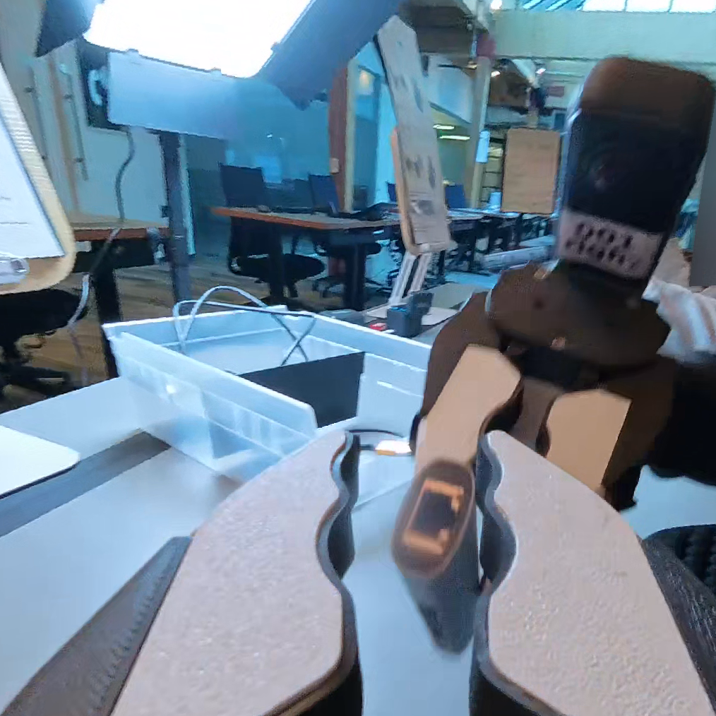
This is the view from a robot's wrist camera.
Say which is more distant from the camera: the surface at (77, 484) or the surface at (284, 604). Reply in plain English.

Farther: the surface at (77, 484)

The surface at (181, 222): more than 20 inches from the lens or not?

Yes

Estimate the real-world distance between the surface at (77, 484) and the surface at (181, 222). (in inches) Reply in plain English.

I'd say 19.6 inches.

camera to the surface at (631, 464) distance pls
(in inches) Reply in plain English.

7.4 inches.

